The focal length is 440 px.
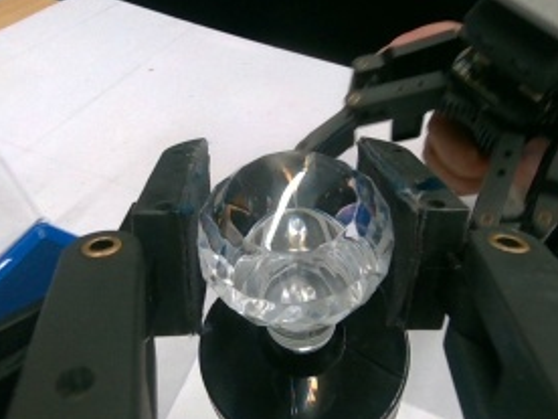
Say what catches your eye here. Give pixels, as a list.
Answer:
- stamp [296, 239]

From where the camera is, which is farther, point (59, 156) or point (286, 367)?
point (59, 156)

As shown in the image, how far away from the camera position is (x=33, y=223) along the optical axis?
24.3 cm

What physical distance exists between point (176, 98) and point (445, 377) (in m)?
0.305

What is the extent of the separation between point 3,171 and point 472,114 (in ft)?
0.963

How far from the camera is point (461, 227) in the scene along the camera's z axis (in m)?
0.080

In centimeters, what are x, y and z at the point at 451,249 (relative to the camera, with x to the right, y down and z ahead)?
(3.2, 0.7, 8.2)

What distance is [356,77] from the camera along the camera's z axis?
22.5 cm

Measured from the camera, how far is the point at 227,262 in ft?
0.278

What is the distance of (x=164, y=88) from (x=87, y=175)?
13.5 cm

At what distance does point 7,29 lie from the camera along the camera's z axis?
431mm

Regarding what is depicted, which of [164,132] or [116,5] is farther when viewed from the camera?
[116,5]

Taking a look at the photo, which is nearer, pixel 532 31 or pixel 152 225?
pixel 152 225

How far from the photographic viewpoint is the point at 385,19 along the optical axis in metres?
0.616

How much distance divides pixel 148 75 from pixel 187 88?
41 mm

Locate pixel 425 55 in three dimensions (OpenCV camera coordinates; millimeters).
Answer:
(73, -77, 221)

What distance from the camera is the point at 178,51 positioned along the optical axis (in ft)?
1.491

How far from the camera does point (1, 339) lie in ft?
0.218
